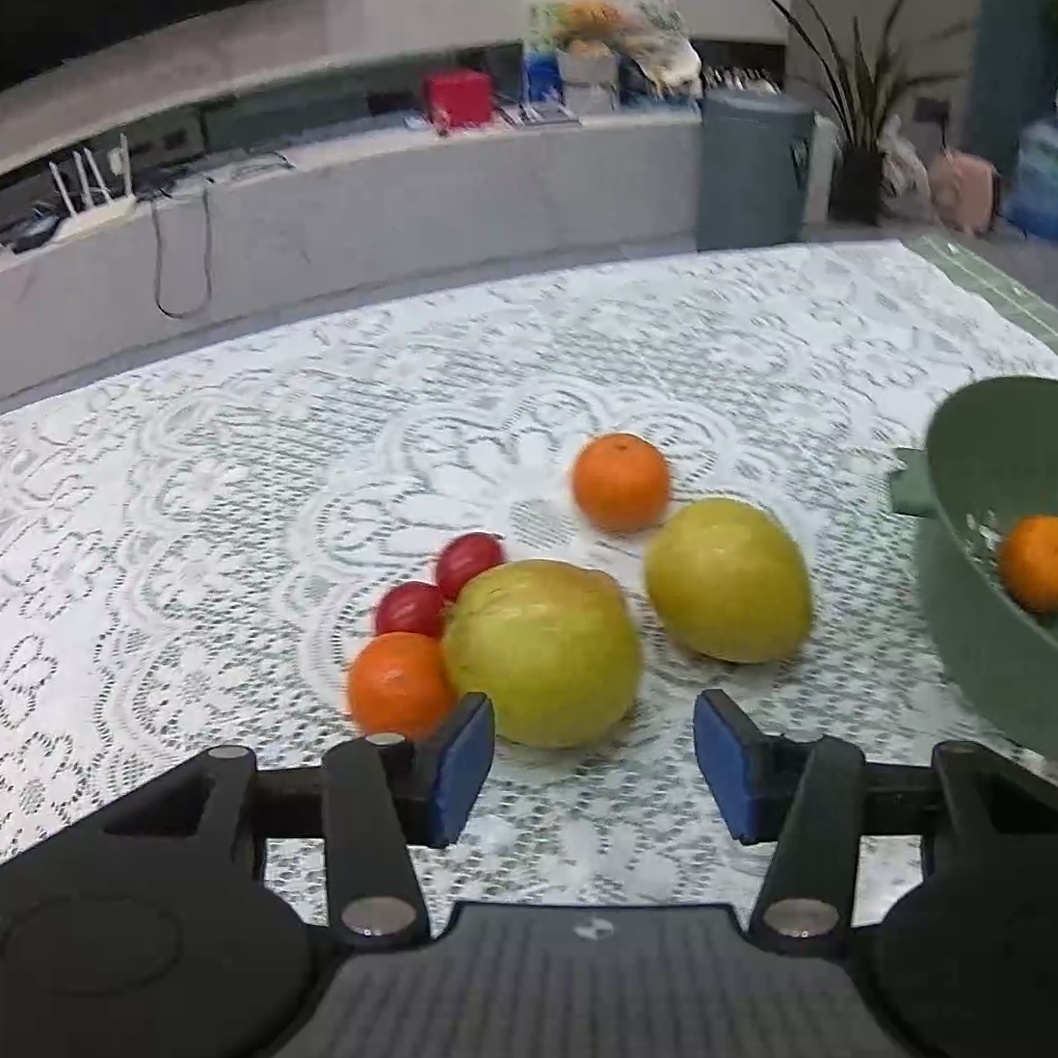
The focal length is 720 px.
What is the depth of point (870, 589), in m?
0.312
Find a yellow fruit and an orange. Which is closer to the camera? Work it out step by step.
Yellow fruit: pixel (725, 573), depth ≈ 25.2 cm
Orange: pixel (618, 473), depth ≈ 31.8 cm
Compare the depths: 25.2 < 31.8
Answer: yellow fruit
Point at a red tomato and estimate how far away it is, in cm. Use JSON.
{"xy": [414, 608], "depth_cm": 27.6}
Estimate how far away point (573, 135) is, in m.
1.393
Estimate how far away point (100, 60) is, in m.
1.050
